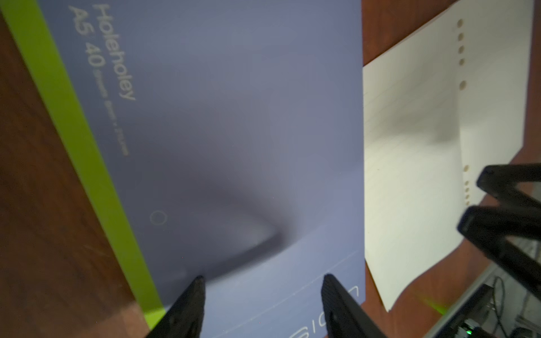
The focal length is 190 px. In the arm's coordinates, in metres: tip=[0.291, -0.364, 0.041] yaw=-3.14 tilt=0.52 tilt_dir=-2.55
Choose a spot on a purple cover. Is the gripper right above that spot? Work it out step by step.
Purple cover: pixel (234, 117)
Going straight down, the gripper lands at: (251, 253)
Error right in the picture ≈ -0.009 m
Error up in the picture ≈ 0.075 m
Picture right, in the arm's axes = (cos(yaw), sin(yaw)) = (cos(-3.14), sin(-3.14)) = (-1.000, -0.002)
Picture up, in the arm's axes = (-sin(yaw), cos(yaw)) = (0.002, -1.000)
Move = error right × picture right + error up × picture up = -0.009 × (-1.000, -0.002) + 0.075 × (0.002, -1.000) = (0.009, -0.075) m
Target = tip + move = (0.291, -0.364) + (0.009, -0.075) = (0.300, -0.439) m
Distance to move = √(0.009² + (-0.075)²) = 0.076 m
Lined up (within 0.02 m)? 0.076 ≥ 0.02, so no
